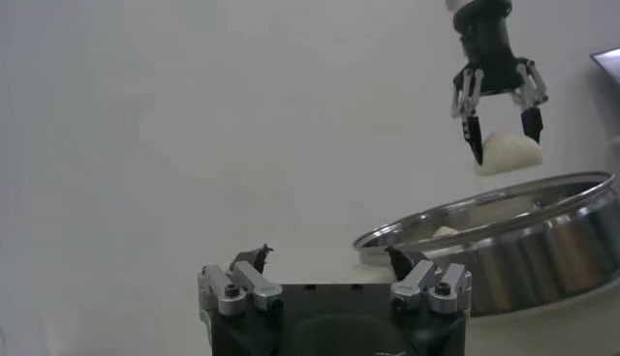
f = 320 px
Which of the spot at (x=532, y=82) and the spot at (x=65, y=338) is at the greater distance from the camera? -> It's the spot at (x=65, y=338).
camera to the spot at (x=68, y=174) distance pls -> I'd say 0.63 m.
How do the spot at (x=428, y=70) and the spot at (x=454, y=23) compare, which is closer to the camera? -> Going with the spot at (x=454, y=23).
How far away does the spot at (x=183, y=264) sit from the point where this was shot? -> About 0.66 m.
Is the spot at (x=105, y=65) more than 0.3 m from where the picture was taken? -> Yes
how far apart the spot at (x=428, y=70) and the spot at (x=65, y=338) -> About 1.01 m, straight-line.
